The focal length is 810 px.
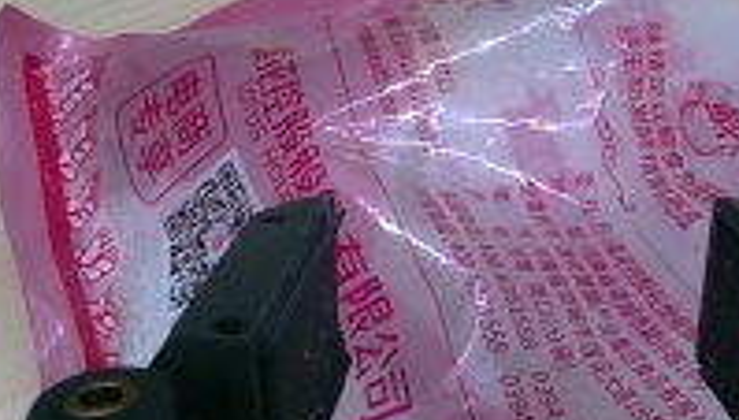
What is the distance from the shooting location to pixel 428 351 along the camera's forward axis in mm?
122

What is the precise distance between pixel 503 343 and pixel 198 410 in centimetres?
5.8

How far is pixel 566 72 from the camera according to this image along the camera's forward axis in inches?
5.75

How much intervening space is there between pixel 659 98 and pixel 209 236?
0.085 meters

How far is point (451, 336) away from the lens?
4.80 inches

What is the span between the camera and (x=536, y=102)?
0.475ft

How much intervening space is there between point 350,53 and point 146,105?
0.140ft

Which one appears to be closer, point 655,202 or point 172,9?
point 655,202

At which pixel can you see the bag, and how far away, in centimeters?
[573,165], 14.2 centimeters

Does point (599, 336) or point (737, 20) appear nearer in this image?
point (599, 336)

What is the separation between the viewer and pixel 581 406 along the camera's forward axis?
114 mm

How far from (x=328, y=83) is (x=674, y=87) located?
64mm

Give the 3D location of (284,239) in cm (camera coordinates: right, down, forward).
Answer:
(-0.9, 0.3, 9.3)

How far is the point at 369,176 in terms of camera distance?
0.450 ft

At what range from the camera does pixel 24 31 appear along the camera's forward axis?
0.190 metres

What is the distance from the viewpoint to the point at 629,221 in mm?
138

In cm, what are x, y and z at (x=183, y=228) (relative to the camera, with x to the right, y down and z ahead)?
(-3.2, 0.4, 14.8)

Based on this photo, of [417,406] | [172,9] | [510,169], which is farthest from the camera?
[172,9]
